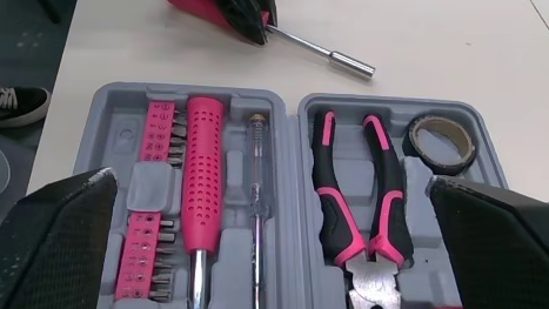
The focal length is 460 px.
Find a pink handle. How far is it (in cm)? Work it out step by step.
Location: (201, 185)
Edge pixels: (183, 175), (221, 176)
Span in the image = √((221 − 183)² + (176 − 175)²) = 38 px
True span ≈ 2.1 cm
Distance from the camera = focal length × true span ÷ span in the image = 460 × 2.1 ÷ 38 = 25.4 cm
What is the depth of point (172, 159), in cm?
26.9
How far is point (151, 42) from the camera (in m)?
0.340
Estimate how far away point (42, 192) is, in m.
0.078
